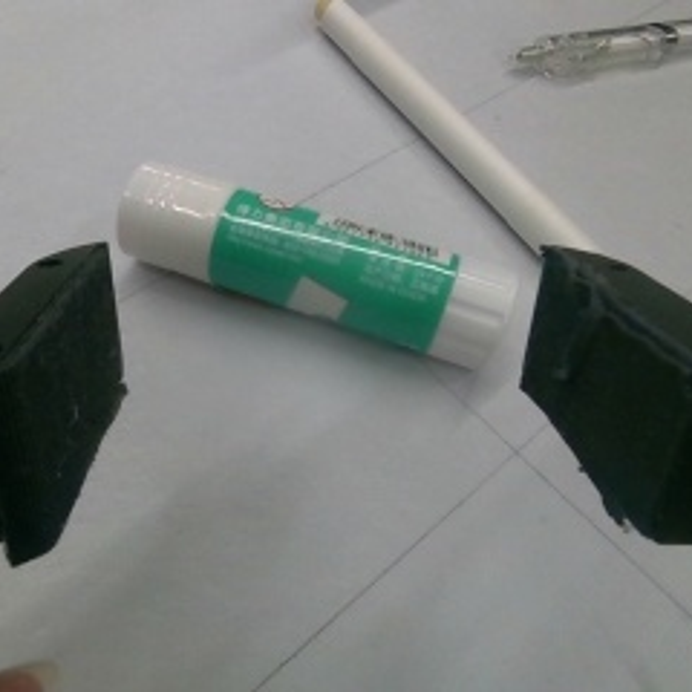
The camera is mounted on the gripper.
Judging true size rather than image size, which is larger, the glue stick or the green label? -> The glue stick.
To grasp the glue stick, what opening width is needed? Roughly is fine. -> 2 centimeters.
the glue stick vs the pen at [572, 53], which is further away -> The pen.
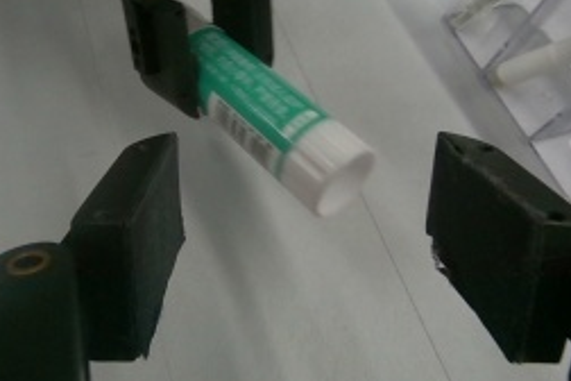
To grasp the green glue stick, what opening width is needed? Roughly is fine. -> 2 centimeters.
